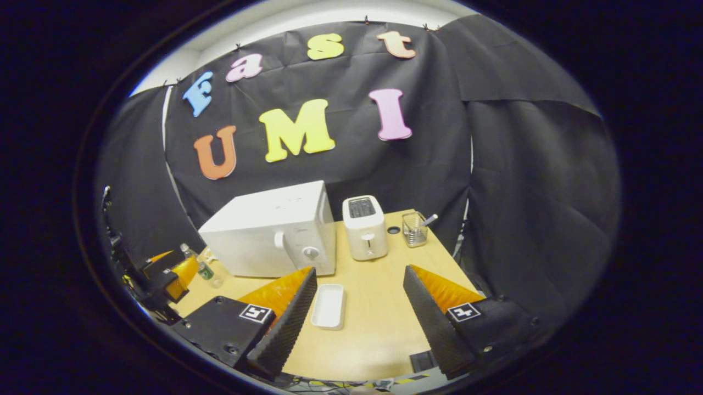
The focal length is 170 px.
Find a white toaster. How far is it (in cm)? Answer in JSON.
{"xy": [364, 227], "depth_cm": 51.2}
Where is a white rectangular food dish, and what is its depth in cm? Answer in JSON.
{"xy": [328, 306], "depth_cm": 38.9}
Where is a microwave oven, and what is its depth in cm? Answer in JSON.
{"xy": [274, 230], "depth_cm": 41.8}
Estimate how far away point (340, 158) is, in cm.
83.6
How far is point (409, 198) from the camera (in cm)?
92.6
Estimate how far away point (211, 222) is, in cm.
45.4
